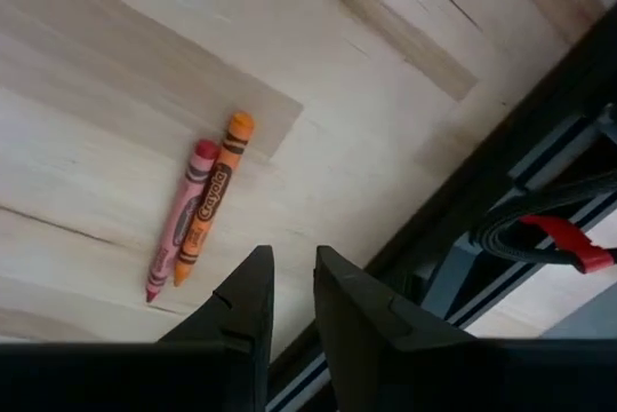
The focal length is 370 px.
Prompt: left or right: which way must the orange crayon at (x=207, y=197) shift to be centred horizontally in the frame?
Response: right

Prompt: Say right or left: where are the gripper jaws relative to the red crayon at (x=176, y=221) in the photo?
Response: right

